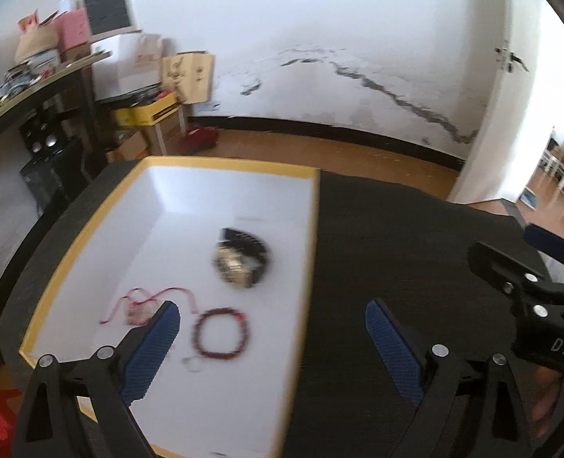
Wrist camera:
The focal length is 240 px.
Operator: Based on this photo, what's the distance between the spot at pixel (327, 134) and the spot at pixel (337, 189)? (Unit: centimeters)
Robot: 123.6 cm.
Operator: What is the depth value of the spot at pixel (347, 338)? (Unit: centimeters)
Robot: 25.2 cm.
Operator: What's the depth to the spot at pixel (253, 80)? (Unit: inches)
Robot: 51.8 in.
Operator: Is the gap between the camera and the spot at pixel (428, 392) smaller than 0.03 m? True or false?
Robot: False.
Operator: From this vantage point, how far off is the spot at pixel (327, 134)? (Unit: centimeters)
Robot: 151.7 cm.
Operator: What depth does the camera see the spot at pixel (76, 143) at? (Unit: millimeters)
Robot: 687 mm.
